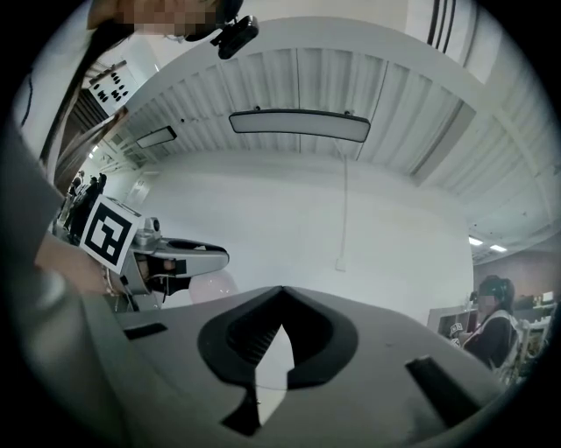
Prompt: Tell me how far into the scene the point at column 193, row 222 sits, measured from the camera. Roughly is fine. Spell it out.
Response: one hundred thirty-two centimetres

Prompt: Under 60 centimetres from the camera, the point at column 231, row 118? (yes/no)
Response: no

Prompt: Could you estimate how far the point at column 316, row 135 is from the camera? Roughly is fine. Spell it out.
Response: ninety-six centimetres

Prompt: Which one is farther, camera-wise: the point at column 374, row 196 or the point at column 280, row 166?
Response: the point at column 280, row 166

Prompt: Camera distance of the point at column 230, row 267? Roughly is fine. Spell it out.
Response: one hundred eight centimetres

Prompt: If I drew a straight line from the point at column 316, row 135 to the point at column 230, row 267, how long would it be? Roughly is fine. Spell it out.
Response: one hundred thirty-five centimetres

Prompt: The point at column 332, row 165 is how far from the camera? Roughly is fine. Spell it out.
Response: one hundred forty-three centimetres

Prompt: distance from the point at column 332, row 165 to the point at column 374, row 196? Roughly is fine. Spell it out.
Response: fifty-nine centimetres

